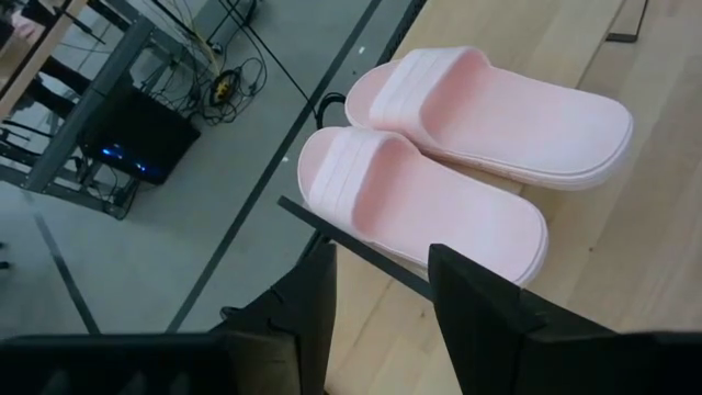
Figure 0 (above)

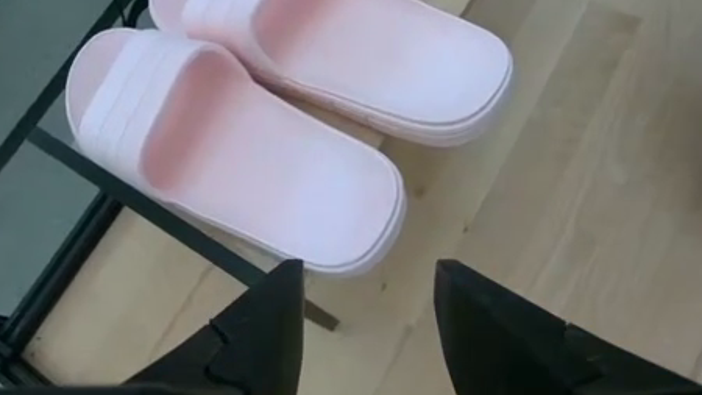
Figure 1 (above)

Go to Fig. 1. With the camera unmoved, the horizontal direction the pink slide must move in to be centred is right.
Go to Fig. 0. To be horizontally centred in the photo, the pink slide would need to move left.
